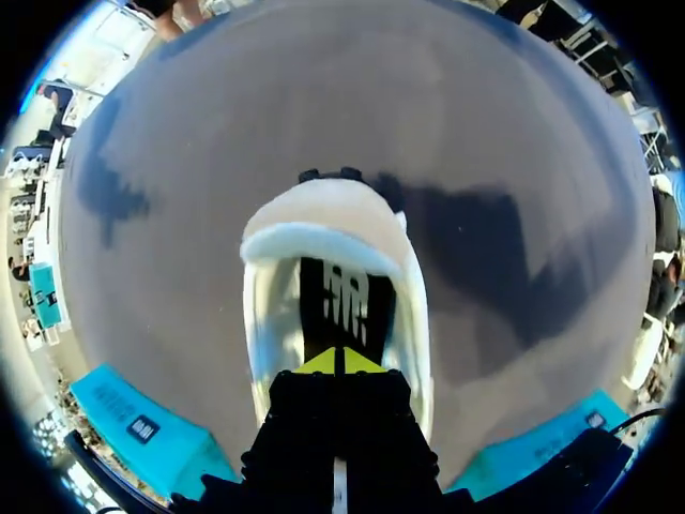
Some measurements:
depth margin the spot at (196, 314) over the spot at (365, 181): 3.3 centimeters.
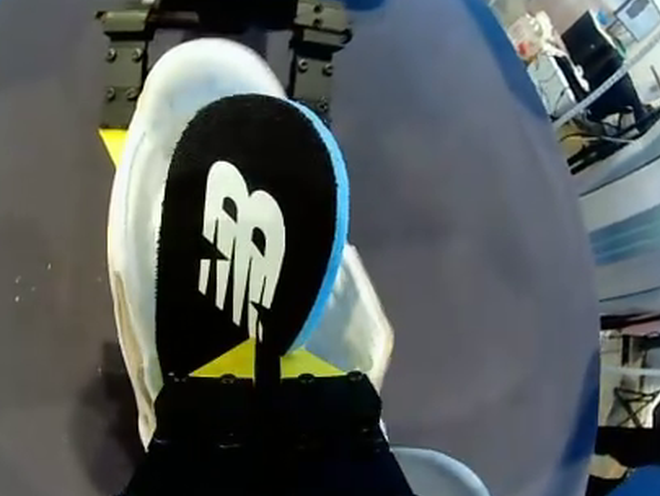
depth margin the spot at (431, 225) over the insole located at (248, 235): 15.3 centimeters.
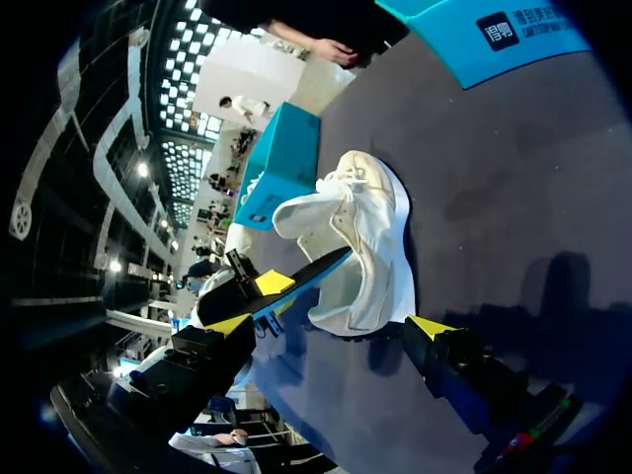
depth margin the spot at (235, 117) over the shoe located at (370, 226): 463.2 centimeters.
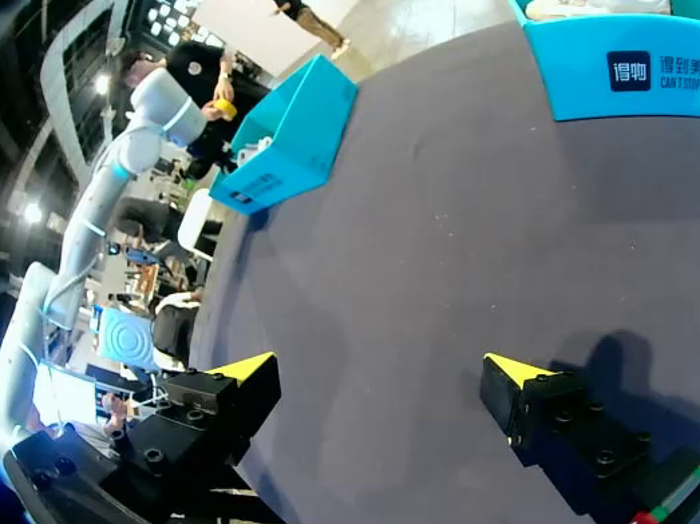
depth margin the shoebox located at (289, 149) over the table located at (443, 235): 15.3 centimeters.
